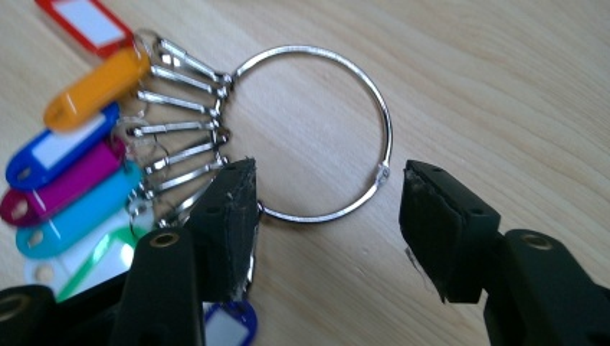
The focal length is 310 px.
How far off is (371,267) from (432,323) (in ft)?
0.12

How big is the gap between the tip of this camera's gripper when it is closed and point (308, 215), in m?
0.03

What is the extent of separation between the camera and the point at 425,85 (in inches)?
6.65

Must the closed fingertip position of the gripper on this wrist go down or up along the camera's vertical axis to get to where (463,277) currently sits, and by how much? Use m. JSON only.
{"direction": "down", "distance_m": 0.018}

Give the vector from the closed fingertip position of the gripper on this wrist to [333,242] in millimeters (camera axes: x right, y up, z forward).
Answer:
(4, -25, 27)

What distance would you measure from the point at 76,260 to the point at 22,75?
0.267ft

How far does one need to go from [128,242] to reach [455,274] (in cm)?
11.1

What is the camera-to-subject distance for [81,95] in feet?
0.38

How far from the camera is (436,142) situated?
16.2 centimetres

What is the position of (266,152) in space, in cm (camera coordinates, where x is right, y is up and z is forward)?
(-1.7, 0.9, 14.3)

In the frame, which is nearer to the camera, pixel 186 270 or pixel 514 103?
pixel 186 270

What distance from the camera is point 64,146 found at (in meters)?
0.11

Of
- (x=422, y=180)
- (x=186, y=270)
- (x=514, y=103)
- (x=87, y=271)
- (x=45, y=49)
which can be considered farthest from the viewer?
(x=514, y=103)

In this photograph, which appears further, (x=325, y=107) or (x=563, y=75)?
(x=563, y=75)

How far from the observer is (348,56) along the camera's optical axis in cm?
16.3

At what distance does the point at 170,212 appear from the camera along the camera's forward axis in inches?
5.03

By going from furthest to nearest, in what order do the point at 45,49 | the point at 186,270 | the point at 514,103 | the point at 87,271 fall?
the point at 514,103 > the point at 45,49 > the point at 87,271 > the point at 186,270

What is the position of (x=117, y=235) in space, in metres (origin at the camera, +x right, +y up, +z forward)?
(-0.070, -0.024, 0.117)

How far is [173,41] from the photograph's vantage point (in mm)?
146

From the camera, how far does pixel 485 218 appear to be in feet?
0.22

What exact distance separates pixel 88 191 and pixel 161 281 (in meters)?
0.08

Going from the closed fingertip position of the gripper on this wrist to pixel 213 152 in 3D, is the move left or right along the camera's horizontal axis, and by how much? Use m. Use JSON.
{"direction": "left", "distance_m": 0.049}

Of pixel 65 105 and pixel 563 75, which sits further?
pixel 563 75

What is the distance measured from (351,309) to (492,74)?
15.3 centimetres

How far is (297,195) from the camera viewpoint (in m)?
0.14

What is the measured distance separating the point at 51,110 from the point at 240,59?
79 millimetres

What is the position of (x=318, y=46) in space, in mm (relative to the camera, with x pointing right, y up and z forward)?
(7, 65, 161)
